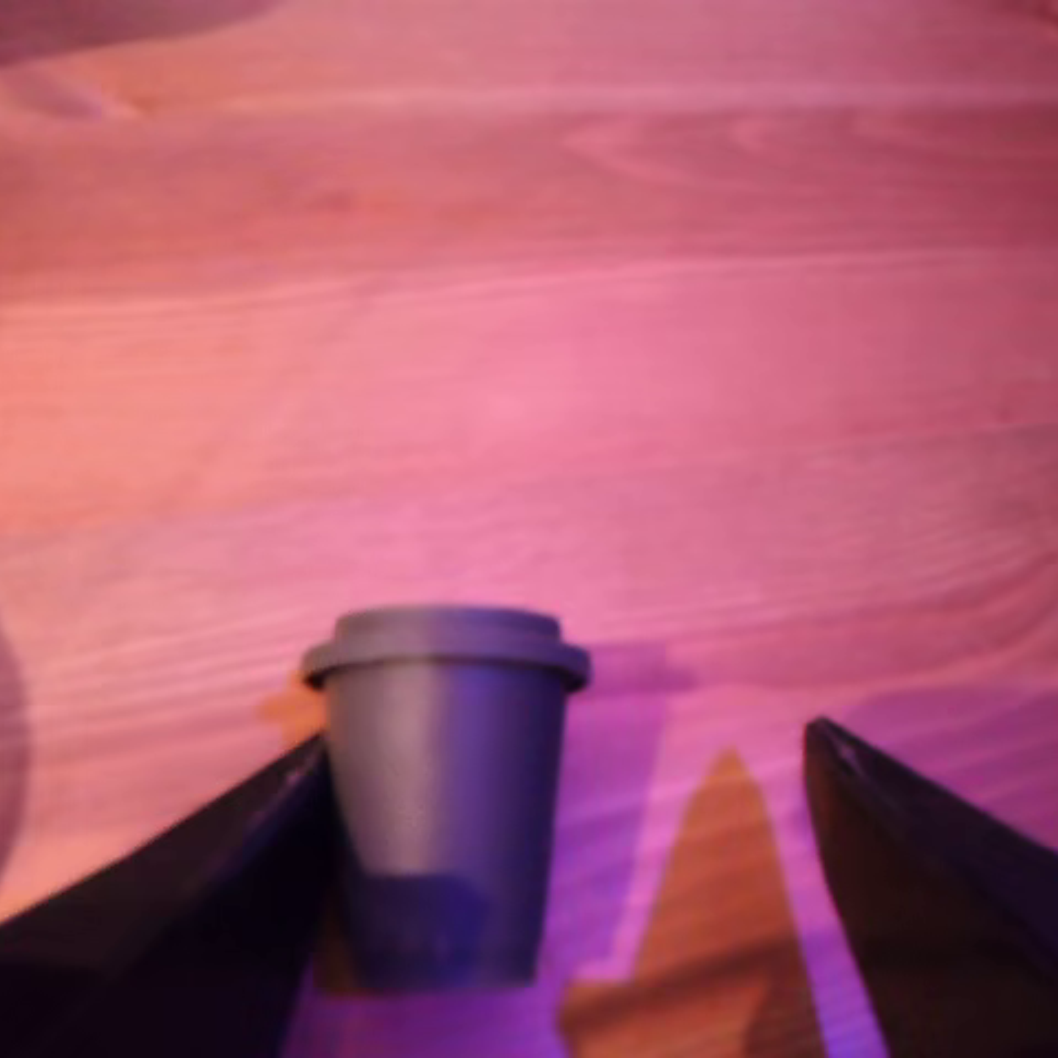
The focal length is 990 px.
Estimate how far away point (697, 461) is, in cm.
17.6
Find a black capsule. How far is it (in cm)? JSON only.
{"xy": [444, 783], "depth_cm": 11.2}
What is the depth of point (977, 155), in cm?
23.5
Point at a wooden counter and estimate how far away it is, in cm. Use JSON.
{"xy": [702, 397], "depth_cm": 18.4}
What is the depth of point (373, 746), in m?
0.11
